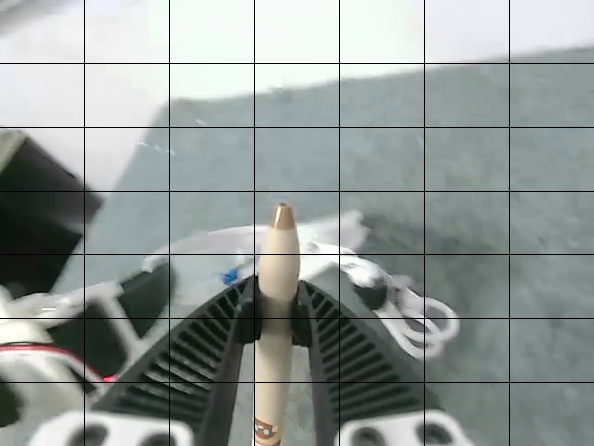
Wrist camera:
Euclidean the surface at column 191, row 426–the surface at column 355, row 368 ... 37mm
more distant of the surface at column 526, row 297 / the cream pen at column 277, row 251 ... the surface at column 526, row 297
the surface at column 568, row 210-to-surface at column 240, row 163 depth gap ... 276mm
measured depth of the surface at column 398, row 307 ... 364mm
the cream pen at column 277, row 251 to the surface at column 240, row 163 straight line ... 562mm
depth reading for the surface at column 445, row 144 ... 497mm
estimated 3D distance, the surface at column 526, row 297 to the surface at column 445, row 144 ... 225mm
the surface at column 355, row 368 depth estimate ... 95mm
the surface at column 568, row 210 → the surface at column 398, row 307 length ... 183mm
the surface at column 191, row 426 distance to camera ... 80mm
